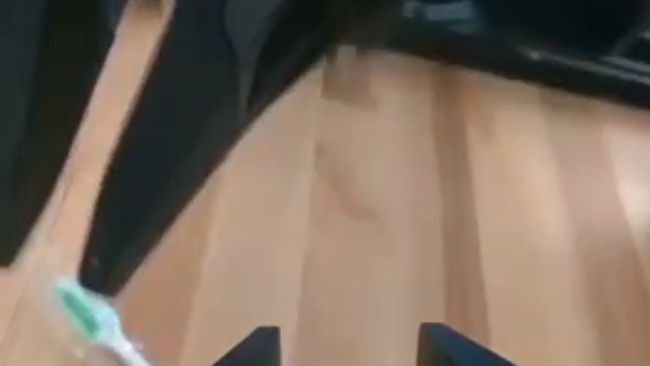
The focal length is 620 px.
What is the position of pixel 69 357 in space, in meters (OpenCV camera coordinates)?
(-0.097, 0.066, 0.223)

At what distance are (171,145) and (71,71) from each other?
0.026 metres

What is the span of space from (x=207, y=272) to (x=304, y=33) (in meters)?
0.169

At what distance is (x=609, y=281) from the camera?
12.26 inches

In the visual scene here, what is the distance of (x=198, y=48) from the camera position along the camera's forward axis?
86 millimetres

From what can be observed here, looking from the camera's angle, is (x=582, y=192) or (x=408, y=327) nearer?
(x=408, y=327)

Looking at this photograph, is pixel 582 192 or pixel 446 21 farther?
pixel 446 21

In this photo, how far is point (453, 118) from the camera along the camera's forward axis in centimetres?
37.1

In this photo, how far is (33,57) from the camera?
0.083 m

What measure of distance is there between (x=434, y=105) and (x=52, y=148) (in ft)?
1.001

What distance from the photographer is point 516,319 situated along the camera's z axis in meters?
0.283

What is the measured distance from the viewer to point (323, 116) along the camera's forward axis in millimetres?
346

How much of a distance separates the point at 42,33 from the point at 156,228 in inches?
1.21

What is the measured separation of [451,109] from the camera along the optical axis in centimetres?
37.6

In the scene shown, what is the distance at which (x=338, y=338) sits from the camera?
25.5 centimetres

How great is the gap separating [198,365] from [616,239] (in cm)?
23.2

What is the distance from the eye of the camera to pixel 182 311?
0.809 feet

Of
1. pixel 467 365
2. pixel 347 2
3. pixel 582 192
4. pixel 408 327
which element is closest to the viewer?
pixel 467 365

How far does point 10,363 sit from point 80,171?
0.320 feet

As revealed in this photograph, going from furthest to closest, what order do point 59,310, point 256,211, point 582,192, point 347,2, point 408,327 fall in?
point 582,192, point 256,211, point 408,327, point 59,310, point 347,2

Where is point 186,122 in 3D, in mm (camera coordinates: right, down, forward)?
(-19, -8, 84)

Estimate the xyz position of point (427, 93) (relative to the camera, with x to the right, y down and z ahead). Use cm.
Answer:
(6.1, -5.3, 38.1)

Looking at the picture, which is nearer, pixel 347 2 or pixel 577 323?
pixel 347 2
